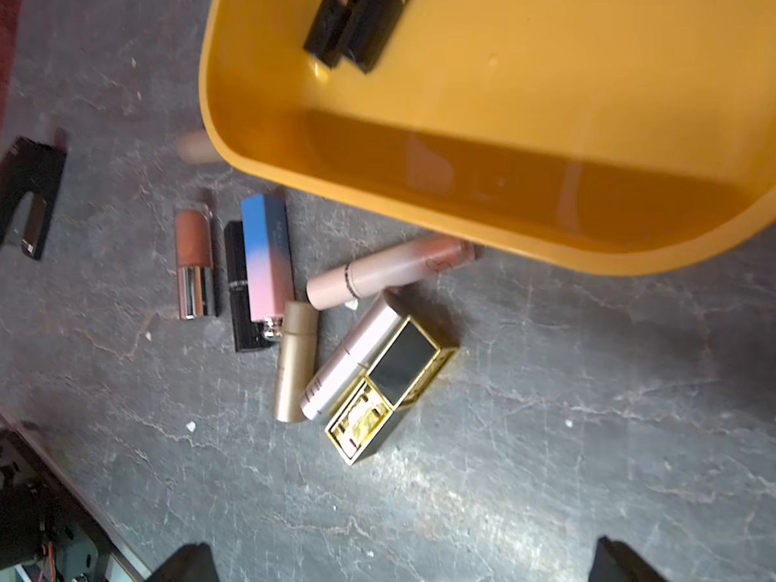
Question: From the camera's perspective, is 'to the left of the beige tube located at (296, 365)' a wrong description of where the pale pink tube located at (425, 257) is?
Answer: Yes

Question: Which side of the pale pink tube located at (425, 257), right or left as the camera sees it, would you poke so that it slides farther from the beige tube located at (296, 365)?
Answer: Left

